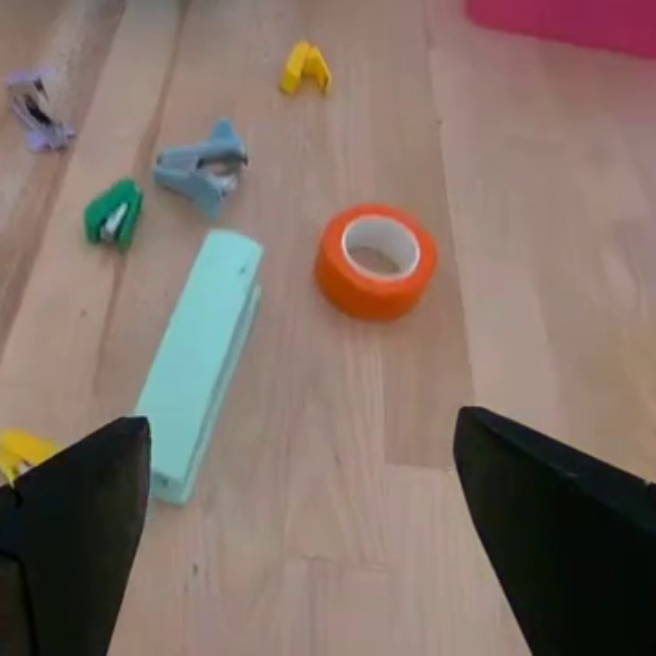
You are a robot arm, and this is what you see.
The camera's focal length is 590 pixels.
Should the gripper be moved down or up in the picture so that it moves toward the grey-blue stapler remover located at x=203, y=164?
A: down
B: up
Answer:
B
Pick left or right: which side of the hand is the mint stapler located at x=205, y=356 on in the photo?
A: right
B: left
Answer:
B
Would the gripper's fingertips stop short of the grey-blue stapler remover located at x=203, y=164 on a forward move of 30 centimeters?
A: No
B: Yes
Answer:
A
Could you check whether the gripper is right or left of the grey-blue stapler remover located at x=203, y=164 in this image?
A: left
B: right
Answer:
B
For moving the mint stapler located at x=205, y=356 to the grey-blue stapler remover located at x=203, y=164, state the direction in the image: up or down.
A: down
B: up
Answer:
B
